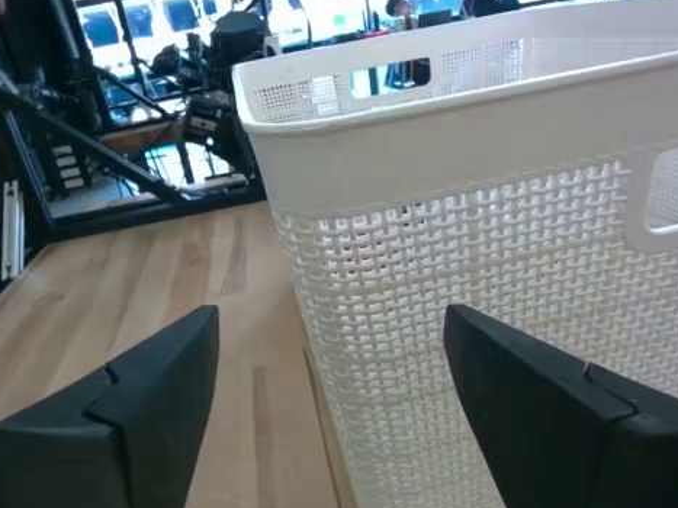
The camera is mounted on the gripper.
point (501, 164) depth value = 143 millimeters.
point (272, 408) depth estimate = 326 millimeters.
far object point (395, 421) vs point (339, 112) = Point (339, 112).
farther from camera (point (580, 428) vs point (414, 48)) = Point (414, 48).
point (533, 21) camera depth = 457 millimeters.
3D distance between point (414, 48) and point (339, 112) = 91 millimeters.
